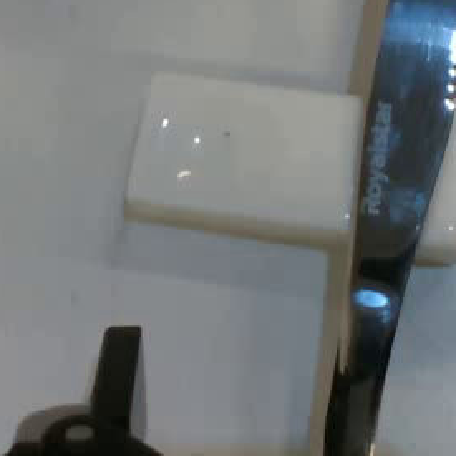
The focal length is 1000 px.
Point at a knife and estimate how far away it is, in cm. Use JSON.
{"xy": [413, 138], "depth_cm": 21.4}
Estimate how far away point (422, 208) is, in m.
0.21
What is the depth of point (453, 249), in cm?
20.9
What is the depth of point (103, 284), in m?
0.23
